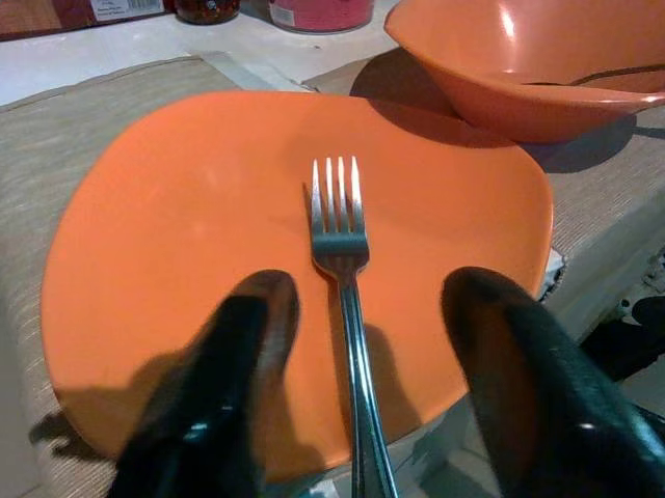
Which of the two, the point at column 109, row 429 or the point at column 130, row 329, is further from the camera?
the point at column 130, row 329
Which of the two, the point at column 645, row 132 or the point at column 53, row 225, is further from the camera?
the point at column 645, row 132
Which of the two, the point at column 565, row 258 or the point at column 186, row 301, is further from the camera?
the point at column 565, row 258
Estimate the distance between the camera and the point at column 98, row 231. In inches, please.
about 7.3 in
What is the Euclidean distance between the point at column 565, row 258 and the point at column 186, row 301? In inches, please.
about 6.7 in
